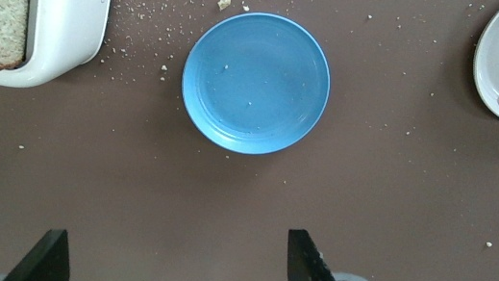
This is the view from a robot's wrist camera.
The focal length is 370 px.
- Quick one: depth of the blue plate? Tell me briefly.
- That's 0.516 m.
- I'd like to know the width of the blue plate. Tell me briefly.
- I'd say 0.196 m.
